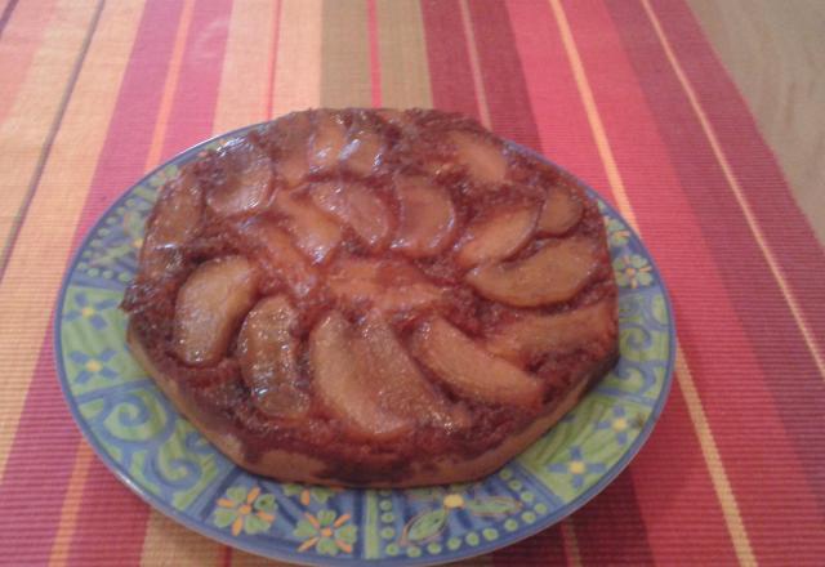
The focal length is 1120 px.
**How far is the surface at (110,105) from me, looking through this camera?**
716 millimeters.

**quick check: the surface at (788,357) or the caramelized apple slice seen at (472,366) closer to cam?**
The caramelized apple slice seen at (472,366).

**Can you tell how far the apple cake seen at (374,298) is from the camera?**
529 millimeters.

**distance from camera to the surface at (454,445)?**
489 millimeters.

**What distance is the surface at (780,433) from the camera at?**
561 millimeters.

**I'd like to know the distance between the caramelized apple slice seen at (472,366) and the surface at (780,433).**
169 millimeters.

